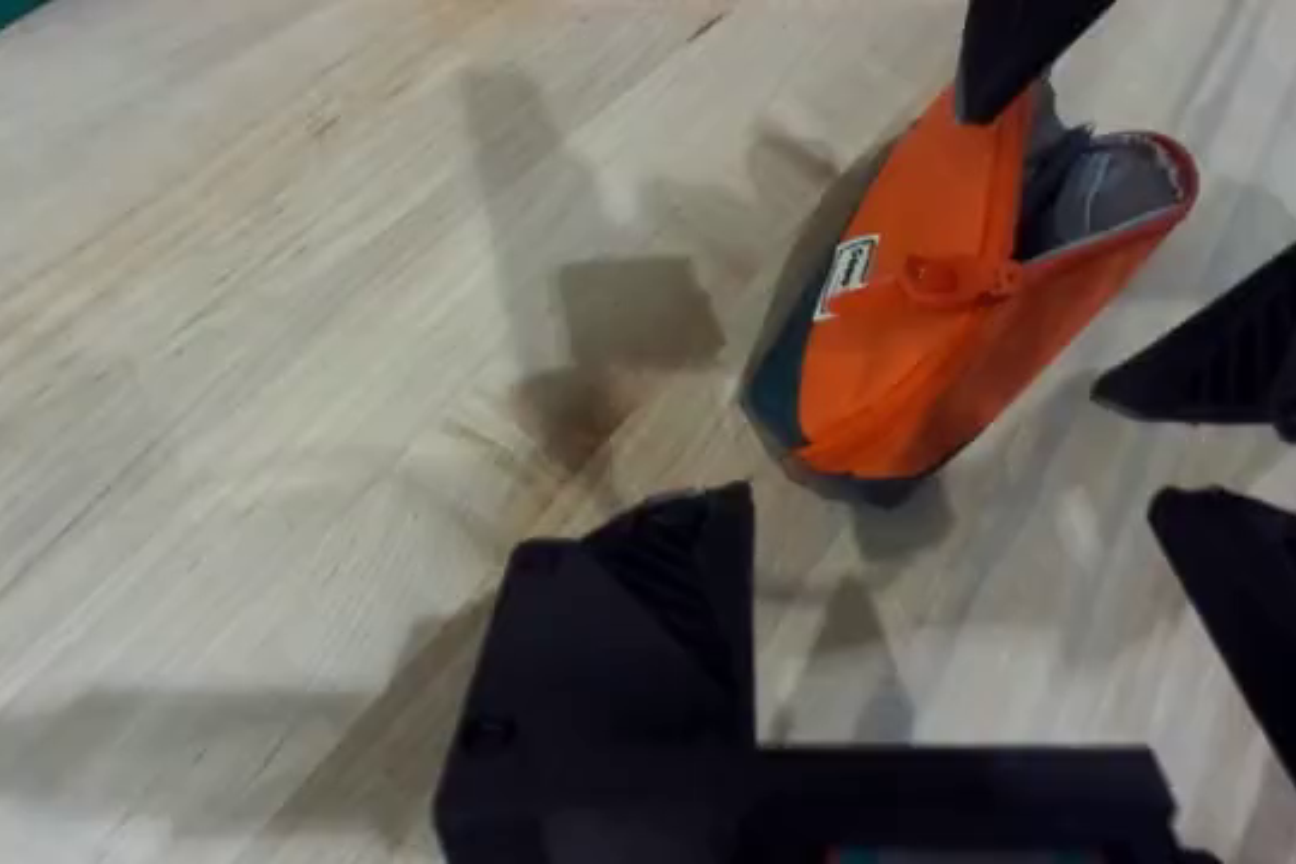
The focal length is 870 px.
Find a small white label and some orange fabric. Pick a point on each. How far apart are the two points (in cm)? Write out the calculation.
Small white label: pixel (855, 250), depth ≈ 33.4 cm
Orange fabric: pixel (937, 339), depth ≈ 28.4 cm
Difference across the image ≈ 4.5 cm
Depth difference = 33.4 - 28.4 = 5.0 cm
Straight-line distance = √(difference across the image² + depth difference²) = √(4.5² + 5.0²) = 6.7 cm
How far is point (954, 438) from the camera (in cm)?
32.6
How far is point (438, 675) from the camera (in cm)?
26.6
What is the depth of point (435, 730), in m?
0.262
